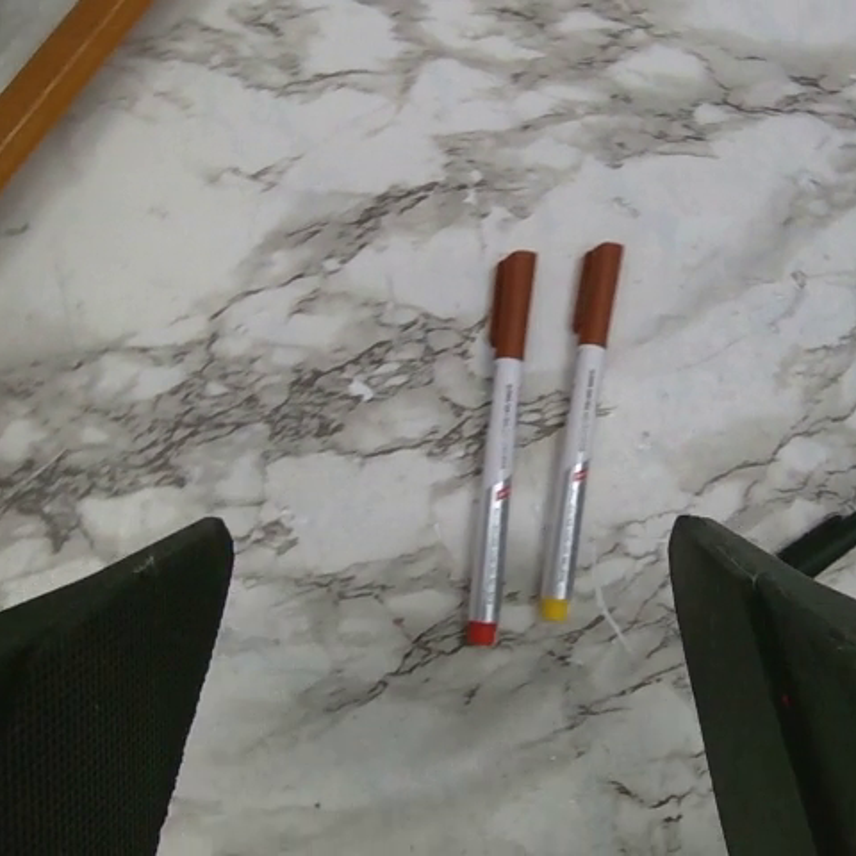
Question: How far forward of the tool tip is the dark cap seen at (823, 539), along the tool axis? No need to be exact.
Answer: Roughly 75 millimetres.

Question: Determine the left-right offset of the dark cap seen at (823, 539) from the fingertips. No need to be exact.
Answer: From here, 135 millimetres to the right.

